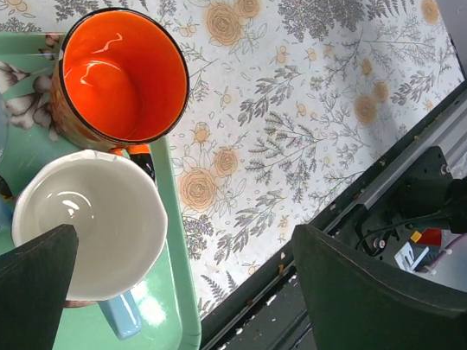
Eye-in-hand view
<question>Which direction, right or left, do you sweep the orange mug at (x=120, y=88) to get it farther from the gripper, as the camera sees it? Format: JSON</question>
<answer>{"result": "left"}</answer>
<question>With x increasing rightward, is the step dx from the orange mug at (x=120, y=88) to the image centre positive? Format: JSON</question>
<answer>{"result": "yes"}</answer>
